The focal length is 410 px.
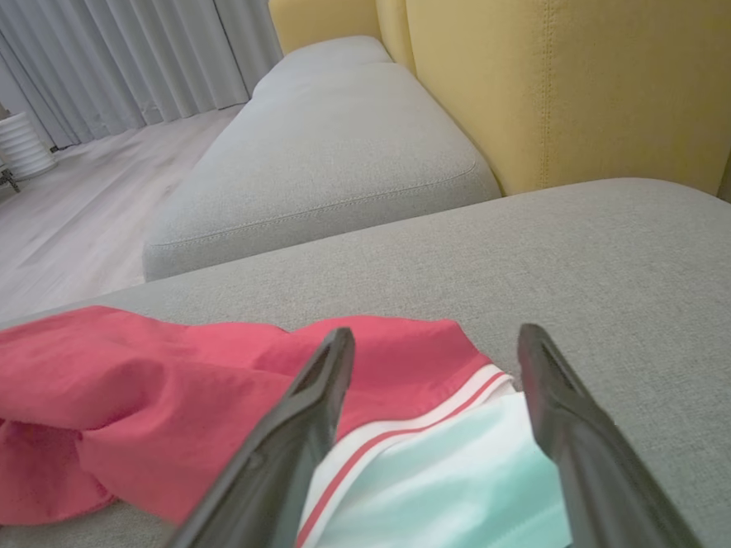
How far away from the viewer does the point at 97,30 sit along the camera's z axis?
326.9cm

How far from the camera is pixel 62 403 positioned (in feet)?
0.62

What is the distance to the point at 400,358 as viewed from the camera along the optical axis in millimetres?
218

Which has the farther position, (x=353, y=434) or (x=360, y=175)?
(x=360, y=175)

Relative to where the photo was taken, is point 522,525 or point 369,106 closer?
point 522,525

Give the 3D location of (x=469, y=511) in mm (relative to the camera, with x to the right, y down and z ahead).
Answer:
(41, 95, 151)

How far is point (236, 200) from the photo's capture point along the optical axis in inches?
25.85

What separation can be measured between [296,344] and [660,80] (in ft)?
1.73

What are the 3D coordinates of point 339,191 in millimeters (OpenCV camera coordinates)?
(-35, -120, 621)

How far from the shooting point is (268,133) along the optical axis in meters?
0.89

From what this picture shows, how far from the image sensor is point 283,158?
2.378 ft

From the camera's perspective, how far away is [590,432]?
0.07 m

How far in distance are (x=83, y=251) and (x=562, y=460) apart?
1921 mm

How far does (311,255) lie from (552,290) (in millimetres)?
234

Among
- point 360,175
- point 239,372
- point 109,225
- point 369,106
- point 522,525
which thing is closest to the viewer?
point 522,525

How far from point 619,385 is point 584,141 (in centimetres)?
39.9

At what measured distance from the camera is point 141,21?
322.5 cm
